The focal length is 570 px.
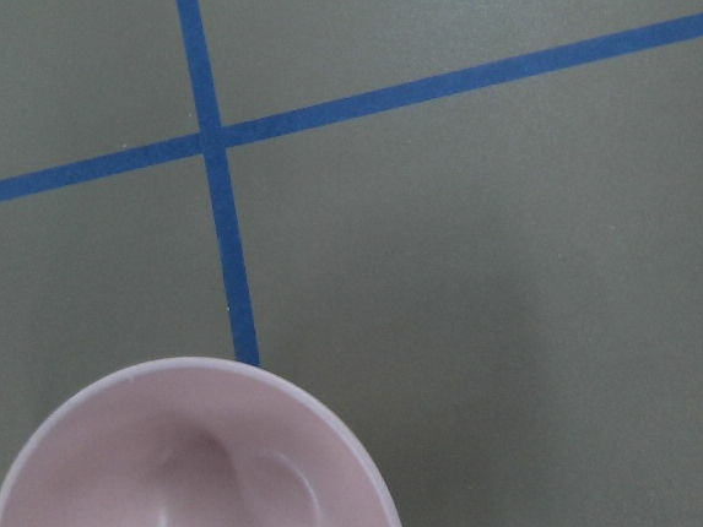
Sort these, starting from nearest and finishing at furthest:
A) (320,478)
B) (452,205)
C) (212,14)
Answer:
(320,478)
(452,205)
(212,14)

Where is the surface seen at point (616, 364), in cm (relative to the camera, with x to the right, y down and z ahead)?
(10.2, 3.9, 21.8)

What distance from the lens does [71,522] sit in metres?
0.18

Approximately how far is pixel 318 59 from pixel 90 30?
0.360ft

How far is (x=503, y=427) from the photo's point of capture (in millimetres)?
219

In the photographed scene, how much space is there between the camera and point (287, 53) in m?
0.25

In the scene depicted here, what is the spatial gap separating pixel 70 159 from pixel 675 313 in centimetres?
26.3

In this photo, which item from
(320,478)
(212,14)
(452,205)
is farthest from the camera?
(212,14)

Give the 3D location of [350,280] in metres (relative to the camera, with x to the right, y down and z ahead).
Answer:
(-0.001, 0.007, 0.234)

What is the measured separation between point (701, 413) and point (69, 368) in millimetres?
255

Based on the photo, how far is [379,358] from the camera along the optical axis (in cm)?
22.8

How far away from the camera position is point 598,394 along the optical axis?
0.713ft

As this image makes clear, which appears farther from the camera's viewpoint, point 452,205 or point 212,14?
point 212,14

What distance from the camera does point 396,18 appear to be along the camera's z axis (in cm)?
24.8

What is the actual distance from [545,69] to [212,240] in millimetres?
158

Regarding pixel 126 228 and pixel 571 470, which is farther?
pixel 126 228

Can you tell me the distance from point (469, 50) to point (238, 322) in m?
0.15

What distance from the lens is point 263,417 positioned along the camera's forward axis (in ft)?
0.63

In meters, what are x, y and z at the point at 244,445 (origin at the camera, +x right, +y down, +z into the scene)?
(-0.039, 0.066, 0.205)

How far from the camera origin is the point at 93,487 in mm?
186

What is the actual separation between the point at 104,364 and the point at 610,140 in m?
0.23

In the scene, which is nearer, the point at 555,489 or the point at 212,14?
the point at 555,489

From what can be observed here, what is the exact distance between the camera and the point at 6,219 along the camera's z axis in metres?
0.26
